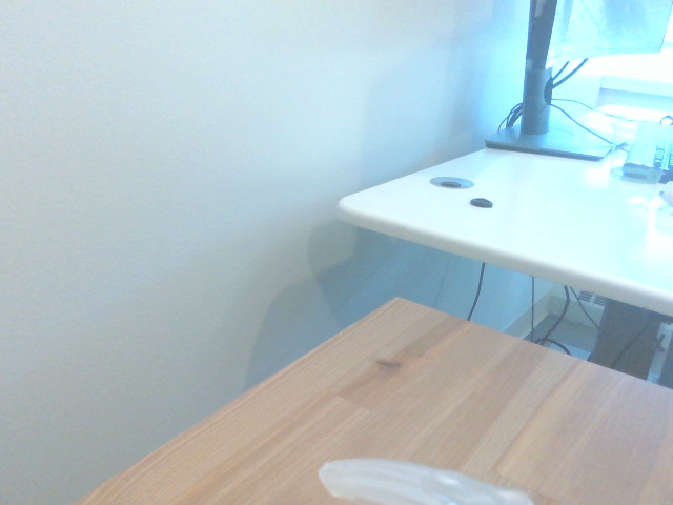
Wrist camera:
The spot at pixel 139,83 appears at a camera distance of 68.5cm.
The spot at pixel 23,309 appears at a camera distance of 65.4cm.
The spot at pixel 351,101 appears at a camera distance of 99.3cm.
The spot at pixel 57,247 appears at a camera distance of 66.3cm.
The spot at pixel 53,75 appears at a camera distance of 61.0cm.
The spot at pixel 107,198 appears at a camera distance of 69.3cm.
